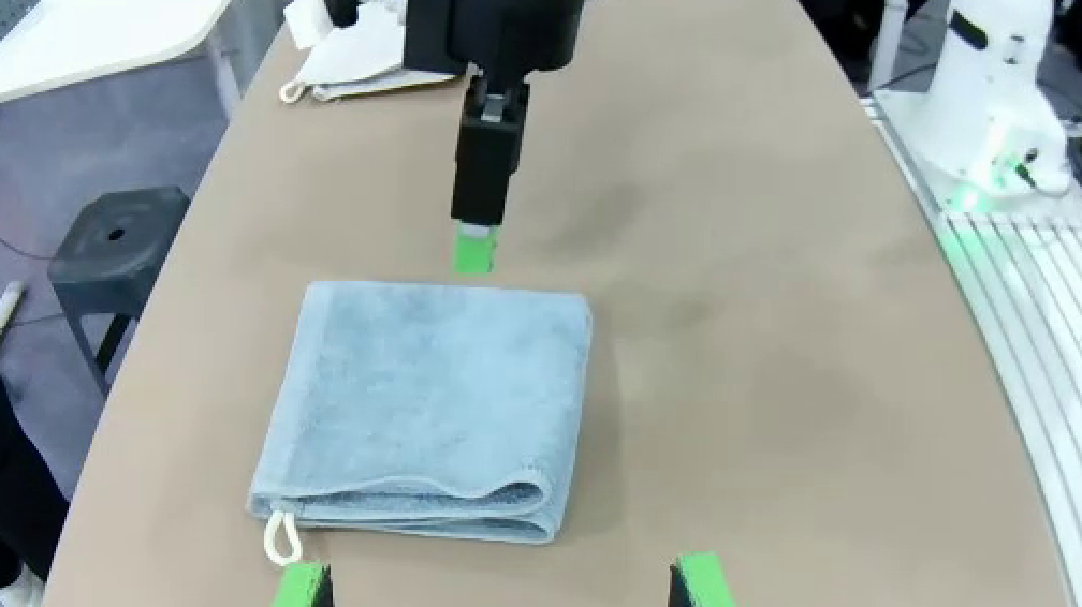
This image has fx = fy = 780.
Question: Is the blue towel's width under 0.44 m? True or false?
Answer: true

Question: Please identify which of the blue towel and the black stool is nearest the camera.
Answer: the blue towel

